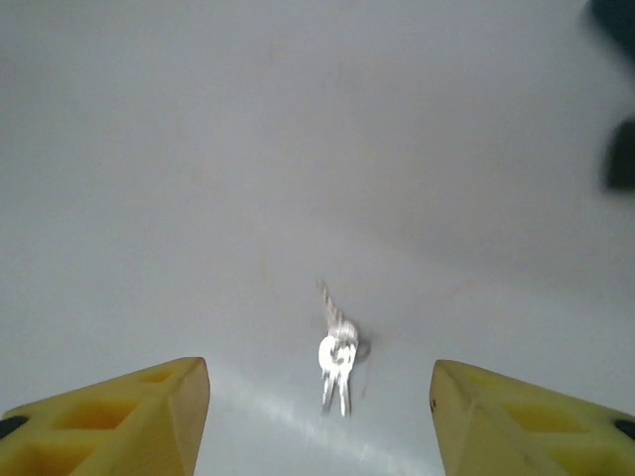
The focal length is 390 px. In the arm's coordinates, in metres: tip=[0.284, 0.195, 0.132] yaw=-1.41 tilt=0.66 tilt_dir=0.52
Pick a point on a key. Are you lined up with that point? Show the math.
Key: pixel (337, 359)
Going straight down, the gripper lands at: (376, 333)
Error right in the image ~ -0.020 m
Error up in the image ~ -0.014 m
Image right, in the arm's axes = (cos(yaw), sin(yaw)) = (cos(-1.41), sin(-1.41)) = (0.160, -0.987)
Image up, in the arm's axes = (-sin(yaw), cos(yaw)) = (0.987, 0.160)
Move = error right * image right + error up * image up = -0.020 * (0.160, -0.987) + (-0.014) * (0.987, 0.160) = (-0.017, 0.018) m
New position = tip + move = (0.284, 0.195) + (-0.017, 0.018) = (0.267, 0.213) m
Length of the move = sqrt((-0.017)**2 + 0.018**2) = 0.025 m
Lined up (within 0.02 m)? 0.025 >= 0.02, so no
